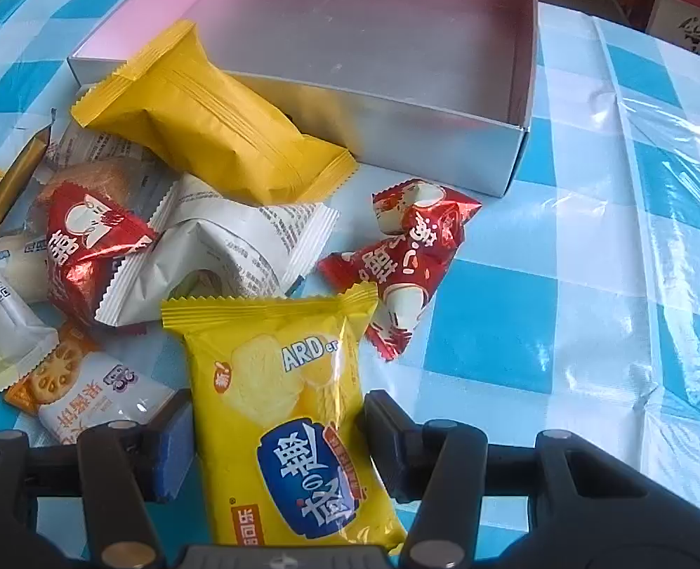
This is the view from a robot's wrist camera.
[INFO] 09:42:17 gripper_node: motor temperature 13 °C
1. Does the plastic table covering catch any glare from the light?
Yes, shiny highlights on the right side.
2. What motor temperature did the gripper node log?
The gripper node logged a motor temperature of 13 °C.
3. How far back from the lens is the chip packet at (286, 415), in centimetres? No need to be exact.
Around 13 centimeters.
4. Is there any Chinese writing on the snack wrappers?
Yes, on several of them.
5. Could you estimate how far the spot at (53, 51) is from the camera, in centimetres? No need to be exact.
Maybe 32 centimeters.
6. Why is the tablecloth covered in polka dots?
It's checked, not polka-dotted.
